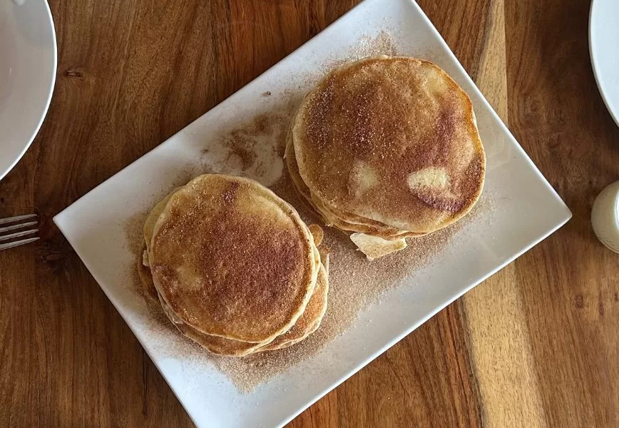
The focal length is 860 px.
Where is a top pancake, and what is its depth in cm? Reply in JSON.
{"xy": [391, 143], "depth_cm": 63.8}
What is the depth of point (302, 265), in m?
0.64
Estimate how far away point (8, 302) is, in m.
0.68
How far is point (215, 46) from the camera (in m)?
0.69
